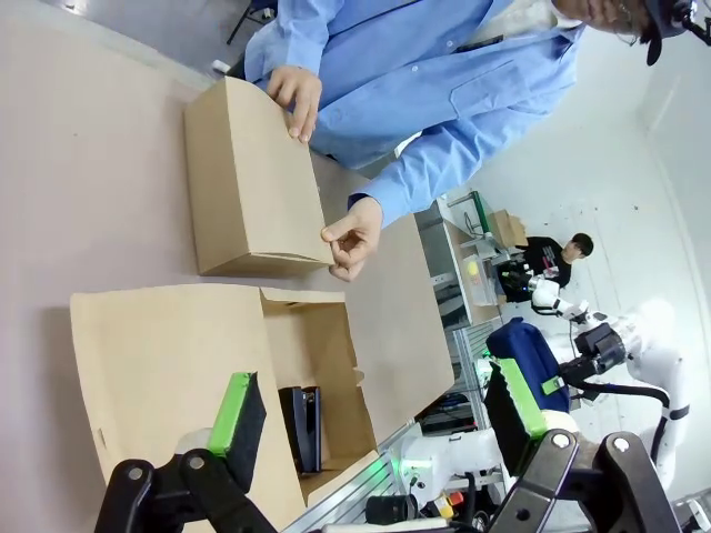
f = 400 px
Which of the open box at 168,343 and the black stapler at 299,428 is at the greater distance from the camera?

black stapler

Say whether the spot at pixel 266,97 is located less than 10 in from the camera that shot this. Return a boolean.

false

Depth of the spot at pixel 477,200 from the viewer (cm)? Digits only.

211.3

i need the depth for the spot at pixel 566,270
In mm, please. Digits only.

2894

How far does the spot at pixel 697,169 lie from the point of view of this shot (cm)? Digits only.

219.2

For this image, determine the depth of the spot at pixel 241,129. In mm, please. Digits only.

454

